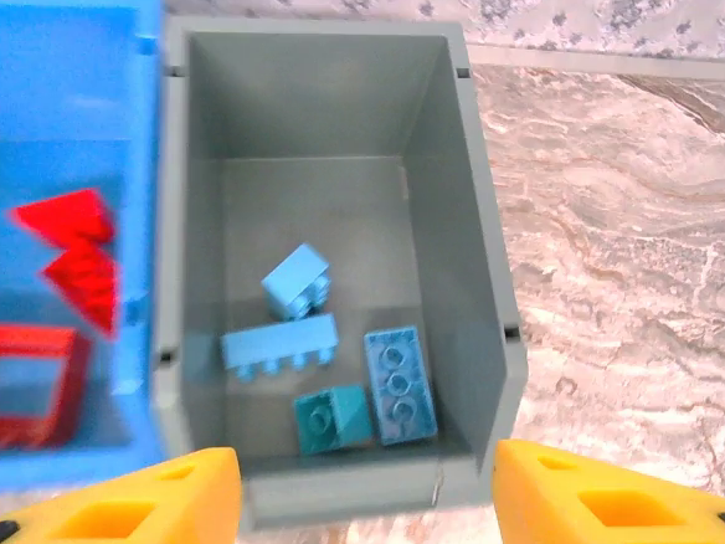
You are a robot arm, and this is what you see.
Estimate the true distance between the grey bin seen at [452, 170] and point [608, 172]. No need to be exact. Tell me briefly.
Answer: ~20 cm
Estimate the true distance between point [493, 296] and point [304, 410]. No need to be exact. Tell me briefly.
Answer: ~13 cm
Estimate the true distance between point [31, 230] and point [679, 209]. No need to be exact. Tell me briefly.
Answer: ~46 cm
Estimate the true distance between point [700, 37] and point [546, 451]. No need to be exact. Tell me briefly.
Answer: ~51 cm
Which is closest to the camera between the grey bin seen at [452, 170] and point [608, 172]? Tell me briefly.
Answer: The grey bin seen at [452, 170].
